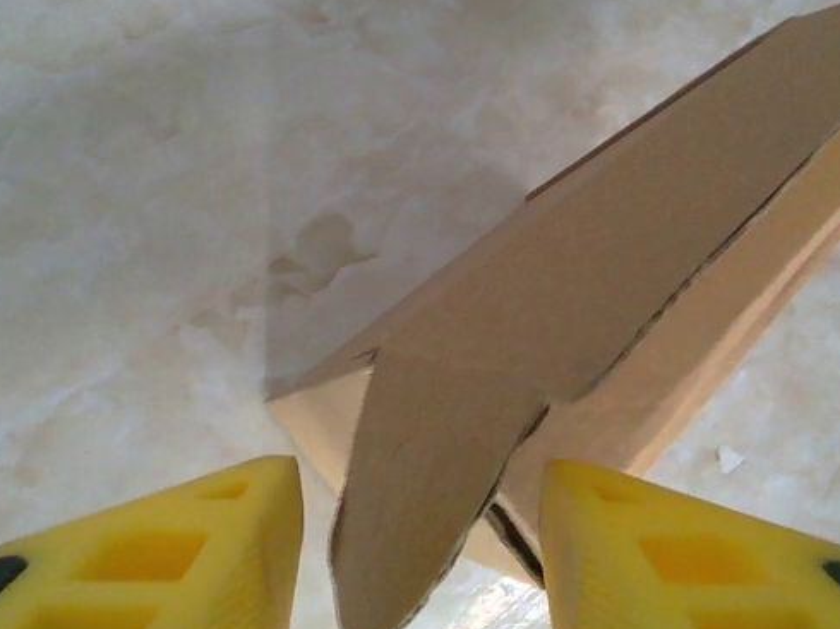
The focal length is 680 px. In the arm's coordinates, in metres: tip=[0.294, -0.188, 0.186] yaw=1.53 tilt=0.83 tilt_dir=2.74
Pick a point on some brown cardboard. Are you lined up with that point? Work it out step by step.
Brown cardboard: at (516, 329)
Where the gripper would land, going straight down: (421, 491)
Offset right in the image ≈ 0.012 m
Offset up in the image ≈ 0.023 m
Image right, in the arm's axes = (cos(yaw), sin(yaw)) = (cos(1.53), sin(1.53)) = (0.041, 0.999)
Image up, in the arm's axes = (-sin(yaw), cos(yaw)) = (-0.999, 0.041)
Move = offset right * image right + offset up * image up = 0.012 * (0.041, 0.999) + 0.023 * (-0.999, 0.041) = (-0.022, 0.013) m
Target = tip + move = (0.294, -0.188) + (-0.022, 0.013) = (0.272, -0.175) m
Length of the move = sqrt((-0.022)^2 + 0.013^2) = 0.026 m
Lined up (within 0.02 m)? 0.026 >= 0.02, so no
